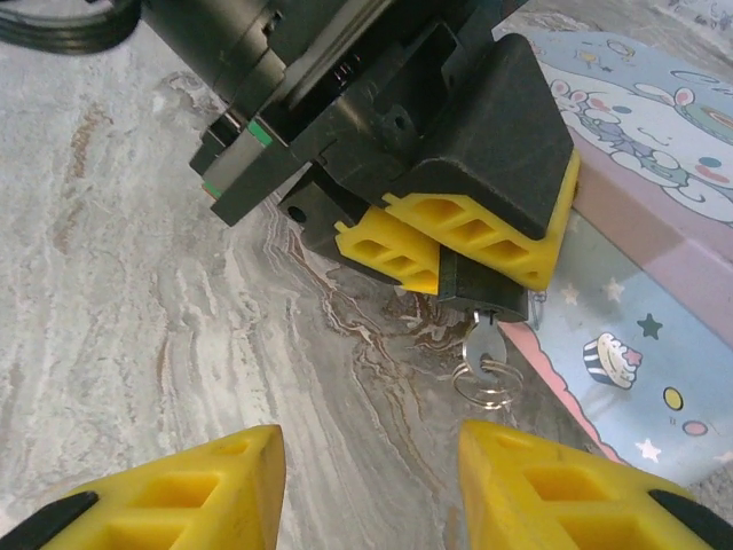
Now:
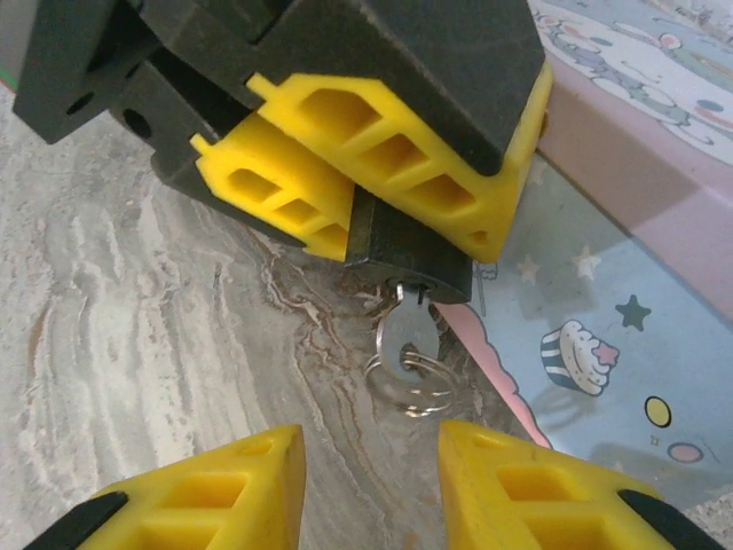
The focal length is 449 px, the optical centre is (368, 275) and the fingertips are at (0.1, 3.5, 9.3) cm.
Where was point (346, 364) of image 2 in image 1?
[395, 375]
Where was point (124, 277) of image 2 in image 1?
[218, 314]
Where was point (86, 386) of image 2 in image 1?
[199, 399]
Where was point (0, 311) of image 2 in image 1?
[134, 345]
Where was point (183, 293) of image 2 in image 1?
[264, 324]
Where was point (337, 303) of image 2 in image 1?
[384, 325]
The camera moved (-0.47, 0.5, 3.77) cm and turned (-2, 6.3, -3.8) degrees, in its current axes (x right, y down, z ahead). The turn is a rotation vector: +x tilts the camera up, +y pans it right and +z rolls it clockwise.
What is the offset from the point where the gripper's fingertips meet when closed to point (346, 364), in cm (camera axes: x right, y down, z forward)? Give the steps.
In image 1: (395, 375)
Lens distortion: small
Corrected for the turn = (395, 375) rotated by (2, -6.3, 3.8) degrees = (339, 359)
Parallax in x = 339 − 346 = -7 px, too small to triangulate
Estimated depth ≈ 15.3 cm
Right of the camera = (x − centre x) × depth / focal length = (346 − 368) × 15.3 / 449 = -0.7 cm
Down from the camera = (y − centre y) × depth / focal length = (364 − 275) × 15.3 / 449 = 3.0 cm
Offset = (right, down, depth) − fingertips = (-0.7, 3.0, 15.3) − (0.1, 3.5, 9.3) = (-0.8, -0.5, 6.0) cm
Between the fingers? no
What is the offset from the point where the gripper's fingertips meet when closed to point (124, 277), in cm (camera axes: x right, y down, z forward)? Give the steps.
In image 1: (218, 314)
Lens distortion: small
Corrected for the turn = (218, 314) rotated by (2, -6.3, 3.8) degrees = (159, 288)
Parallax in x = 159 − 124 = 35 px
Pixels from centre = 159 − 368 = -209 px
Depth = (focal length × move right − pixels from centre × move ahead) / parallax = (449 × (-0.47) − (-209) × 3.77) / 35 = (-211.03 − (-787.93)) / 35 = 576.9 / 35 = 16.5 cm
Right of the camera = (x − centre x) × depth / focal length = (124 − 368) × 16.5 / 449 = -9.0 cm
Down from the camera = (y − centre y) × depth / focal length = (277 − 275) × 16.5 / 449 = 0.1 cm
Offset = (right, down, depth) − fingertips = (-9.0, 0.1, 16.5) − (0.1, 3.5, 9.3) = (-9.1, -3.4, 7.2) cm
Between the fingers? no
